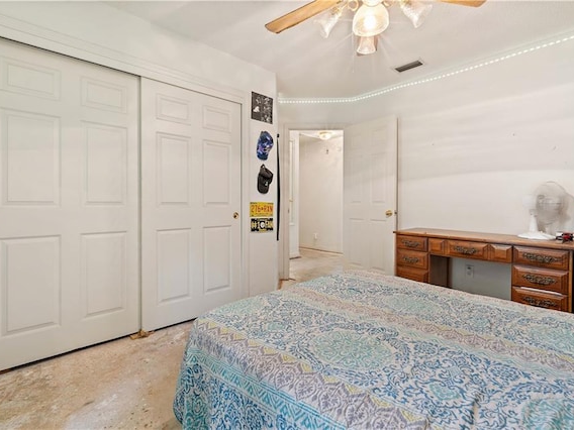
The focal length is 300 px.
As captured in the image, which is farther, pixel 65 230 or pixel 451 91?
pixel 451 91

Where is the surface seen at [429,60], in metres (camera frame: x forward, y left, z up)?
(2.95, -1.39, 1.52)

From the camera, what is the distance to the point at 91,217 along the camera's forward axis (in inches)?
82.2

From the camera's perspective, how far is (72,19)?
6.46ft

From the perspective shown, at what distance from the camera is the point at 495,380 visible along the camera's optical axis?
76cm

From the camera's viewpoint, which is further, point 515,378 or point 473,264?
point 473,264

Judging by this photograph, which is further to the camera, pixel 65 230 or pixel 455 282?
pixel 455 282

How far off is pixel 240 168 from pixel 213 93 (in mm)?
715

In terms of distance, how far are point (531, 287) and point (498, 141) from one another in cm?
138

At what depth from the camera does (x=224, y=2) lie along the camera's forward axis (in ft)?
6.91

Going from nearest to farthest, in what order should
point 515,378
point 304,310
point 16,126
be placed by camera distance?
point 515,378
point 304,310
point 16,126

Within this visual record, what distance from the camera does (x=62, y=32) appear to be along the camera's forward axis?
1924mm

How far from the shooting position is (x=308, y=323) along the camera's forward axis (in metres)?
1.11

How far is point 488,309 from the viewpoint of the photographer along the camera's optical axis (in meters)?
1.27

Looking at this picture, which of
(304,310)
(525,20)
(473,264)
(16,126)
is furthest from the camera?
(473,264)

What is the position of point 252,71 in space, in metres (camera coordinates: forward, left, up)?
(3.02, 0.36, 1.46)

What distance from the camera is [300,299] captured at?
4.53ft

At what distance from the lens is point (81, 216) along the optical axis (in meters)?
2.04

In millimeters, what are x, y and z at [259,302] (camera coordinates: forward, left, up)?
(1333, 125, -391)

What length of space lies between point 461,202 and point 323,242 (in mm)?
3479

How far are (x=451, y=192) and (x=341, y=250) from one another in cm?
311

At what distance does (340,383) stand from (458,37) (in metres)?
2.95

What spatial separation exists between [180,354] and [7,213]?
1388 mm
